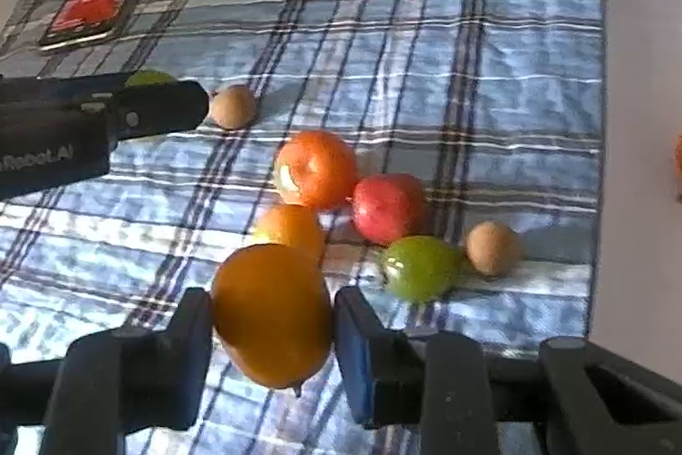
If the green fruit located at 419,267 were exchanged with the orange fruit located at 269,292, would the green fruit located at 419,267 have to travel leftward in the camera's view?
Yes
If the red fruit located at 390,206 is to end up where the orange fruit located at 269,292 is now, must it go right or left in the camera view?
Left
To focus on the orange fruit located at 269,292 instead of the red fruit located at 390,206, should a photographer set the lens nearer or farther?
Nearer
